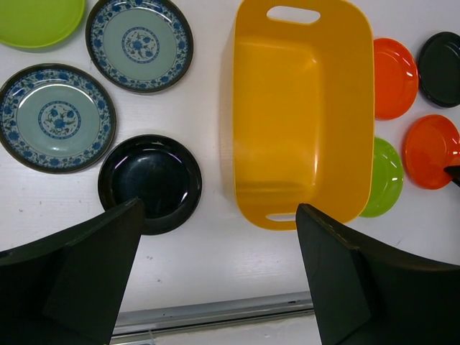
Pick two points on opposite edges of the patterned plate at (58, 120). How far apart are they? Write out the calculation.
True size ≈ 14.9 cm
Opposite edges: (58, 64), (58, 172)
Apparent size = 172 − 64 = 108 px
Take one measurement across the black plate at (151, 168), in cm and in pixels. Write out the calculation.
True size ≈ 14.6 cm
Opposite edges: (109, 155), (194, 209)
Apparent size = √((194 − 109)² + (209 − 155)²) = 101 px
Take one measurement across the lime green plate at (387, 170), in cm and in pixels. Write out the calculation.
True size ≈ 13.4 cm
Opposite edges: (379, 215), (391, 146)
Apparent size = √((391 − 379)² + (215 − 146)²) = 70 px
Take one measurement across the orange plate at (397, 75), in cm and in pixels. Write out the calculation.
True size ≈ 14.2 cm
Opposite edges: (395, 41), (397, 117)
Apparent size = √((397 − 395)² + (117 − 41)²) = 76 px
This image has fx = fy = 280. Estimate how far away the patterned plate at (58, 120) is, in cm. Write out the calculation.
Distance = focal length × true size / apparent size = 280 × 14.9 / 108 = 38.6 cm
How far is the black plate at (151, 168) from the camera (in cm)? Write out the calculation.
Distance = focal length × true size / apparent size = 280 × 14.6 / 101 = 40.5 cm
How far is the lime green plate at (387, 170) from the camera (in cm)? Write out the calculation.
Distance = focal length × true size / apparent size = 280 × 13.4 / 70 = 53.6 cm
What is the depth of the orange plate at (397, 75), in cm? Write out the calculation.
Distance = focal length × true size / apparent size = 280 × 14.2 / 76 = 52.3 cm
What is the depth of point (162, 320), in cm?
44.7
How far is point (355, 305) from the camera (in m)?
0.079
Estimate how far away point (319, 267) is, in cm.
11.1
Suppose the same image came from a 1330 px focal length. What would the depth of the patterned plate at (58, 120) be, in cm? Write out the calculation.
Distance = focal length × true size / apparent size = 1330 × 14.9 / 108 = 183.5 cm
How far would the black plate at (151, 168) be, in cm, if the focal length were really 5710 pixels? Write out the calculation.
Distance = focal length × true size / apparent size = 5710 × 14.6 / 101 = 825.4 cm
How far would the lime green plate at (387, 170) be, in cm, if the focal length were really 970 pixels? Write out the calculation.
Distance = focal length × true size / apparent size = 970 × 13.4 / 70 = 185.7 cm
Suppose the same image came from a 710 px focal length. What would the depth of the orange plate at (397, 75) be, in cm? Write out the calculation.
Distance = focal length × true size / apparent size = 710 × 14.2 / 76 = 132.7 cm
